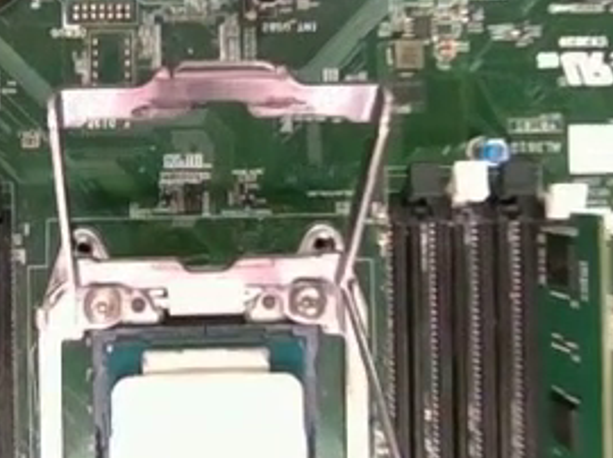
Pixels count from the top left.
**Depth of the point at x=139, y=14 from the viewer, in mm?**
~205 mm

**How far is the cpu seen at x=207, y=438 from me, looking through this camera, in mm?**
~205 mm

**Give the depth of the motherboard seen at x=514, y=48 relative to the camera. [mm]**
~222 mm

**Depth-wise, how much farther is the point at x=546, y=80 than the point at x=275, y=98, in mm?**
~64 mm

